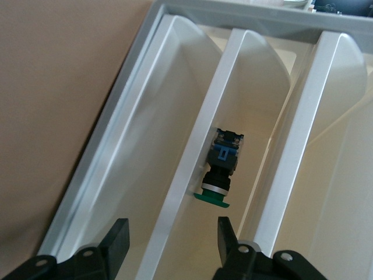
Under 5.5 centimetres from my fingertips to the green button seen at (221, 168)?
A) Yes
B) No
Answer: B
